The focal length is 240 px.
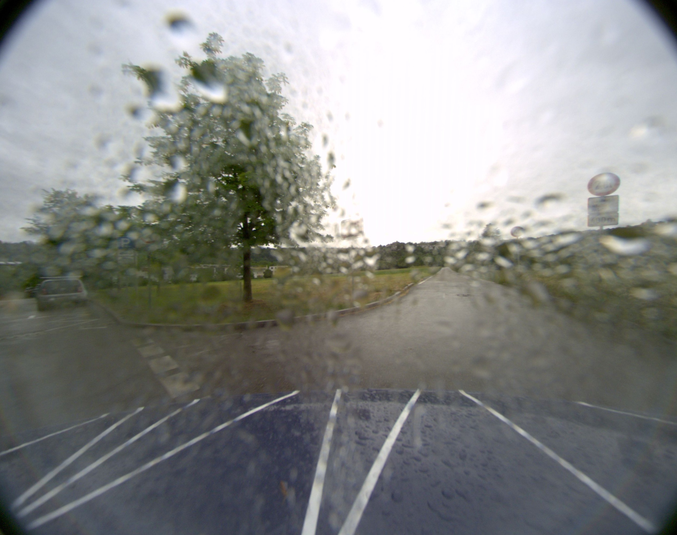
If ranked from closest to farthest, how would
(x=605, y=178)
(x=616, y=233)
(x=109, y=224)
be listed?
1. (x=605, y=178)
2. (x=109, y=224)
3. (x=616, y=233)

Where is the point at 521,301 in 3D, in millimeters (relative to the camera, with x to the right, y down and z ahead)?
(5586, 969, 7295)

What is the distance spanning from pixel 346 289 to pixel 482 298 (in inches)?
311

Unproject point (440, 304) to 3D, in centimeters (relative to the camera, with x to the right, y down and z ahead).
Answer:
(315, 107, 743)

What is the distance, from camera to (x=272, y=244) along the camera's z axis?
9.60m

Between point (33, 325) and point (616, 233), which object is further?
point (616, 233)

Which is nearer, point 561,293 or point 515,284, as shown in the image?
point 561,293

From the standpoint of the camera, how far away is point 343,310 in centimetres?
806

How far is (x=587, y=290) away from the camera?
6163 mm

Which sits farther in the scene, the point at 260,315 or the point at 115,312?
the point at 115,312

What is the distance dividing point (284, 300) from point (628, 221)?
36.2 feet

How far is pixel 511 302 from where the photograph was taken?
7284 mm

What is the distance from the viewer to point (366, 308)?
7259 millimetres

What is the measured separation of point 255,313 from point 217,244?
2768 millimetres

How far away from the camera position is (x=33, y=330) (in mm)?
7379

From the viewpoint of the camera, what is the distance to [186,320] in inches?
295

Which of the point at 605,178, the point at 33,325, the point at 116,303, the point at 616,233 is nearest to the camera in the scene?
the point at 605,178

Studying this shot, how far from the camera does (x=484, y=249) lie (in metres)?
70.8

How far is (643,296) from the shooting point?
4564 mm

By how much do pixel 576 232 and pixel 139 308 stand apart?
52.0 ft

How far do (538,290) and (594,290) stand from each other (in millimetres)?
3478

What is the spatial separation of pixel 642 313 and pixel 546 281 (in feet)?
14.9

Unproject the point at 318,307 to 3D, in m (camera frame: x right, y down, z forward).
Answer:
(-0.79, 1.40, 8.93)
